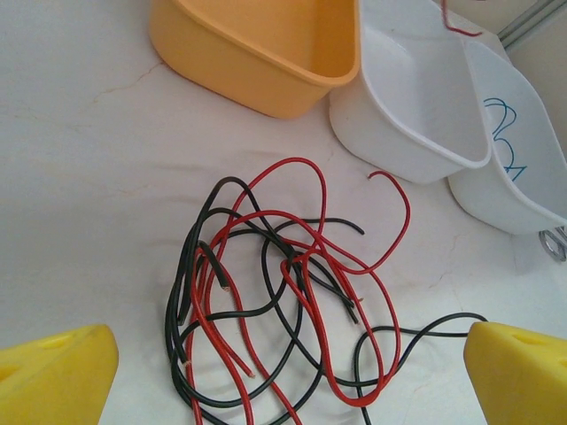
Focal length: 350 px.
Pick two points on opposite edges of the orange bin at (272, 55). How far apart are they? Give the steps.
Actual size ≈ 14.8 cm
Edges: (163, 58), (359, 58)
Size in pixels = 359 − 163 = 196 px
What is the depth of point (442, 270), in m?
0.33
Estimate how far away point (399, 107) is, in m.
0.40
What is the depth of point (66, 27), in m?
0.23
